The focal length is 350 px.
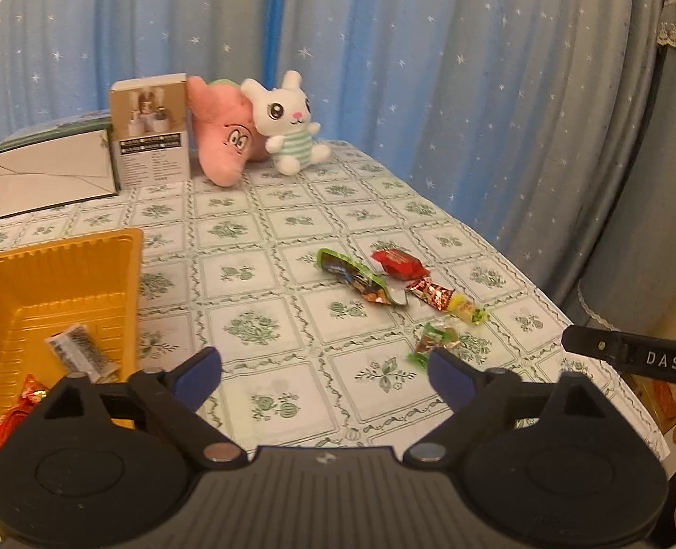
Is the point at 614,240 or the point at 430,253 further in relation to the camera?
the point at 614,240

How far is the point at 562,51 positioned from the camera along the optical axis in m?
0.745

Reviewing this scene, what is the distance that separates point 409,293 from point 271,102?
0.393 metres

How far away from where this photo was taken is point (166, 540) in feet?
0.119

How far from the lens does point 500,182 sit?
41.17 inches

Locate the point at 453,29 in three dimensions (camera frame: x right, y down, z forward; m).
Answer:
(0.304, -0.623, 0.706)

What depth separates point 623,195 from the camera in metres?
0.898

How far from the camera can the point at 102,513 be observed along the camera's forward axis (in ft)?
0.121

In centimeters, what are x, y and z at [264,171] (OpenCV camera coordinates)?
(-13.5, -19.1, 62.5)

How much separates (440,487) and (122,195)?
621mm

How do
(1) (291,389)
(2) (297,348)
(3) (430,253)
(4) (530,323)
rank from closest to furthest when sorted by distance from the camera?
1. (1) (291,389)
2. (2) (297,348)
3. (4) (530,323)
4. (3) (430,253)

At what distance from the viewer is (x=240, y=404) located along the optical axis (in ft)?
0.865

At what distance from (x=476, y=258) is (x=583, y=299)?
95.1 cm

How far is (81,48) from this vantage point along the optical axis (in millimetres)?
557

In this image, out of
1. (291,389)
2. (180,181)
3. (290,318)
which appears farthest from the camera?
(180,181)

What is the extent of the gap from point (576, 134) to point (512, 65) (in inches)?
12.61

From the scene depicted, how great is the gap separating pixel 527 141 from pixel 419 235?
756 mm

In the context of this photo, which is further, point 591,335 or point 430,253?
point 430,253

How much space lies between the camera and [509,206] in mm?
1109

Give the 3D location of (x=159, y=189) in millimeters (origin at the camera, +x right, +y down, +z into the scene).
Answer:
(-305, -145, 534)

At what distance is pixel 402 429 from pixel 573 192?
1.090 metres

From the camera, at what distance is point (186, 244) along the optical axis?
1.363 ft

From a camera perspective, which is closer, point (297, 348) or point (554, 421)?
point (554, 421)
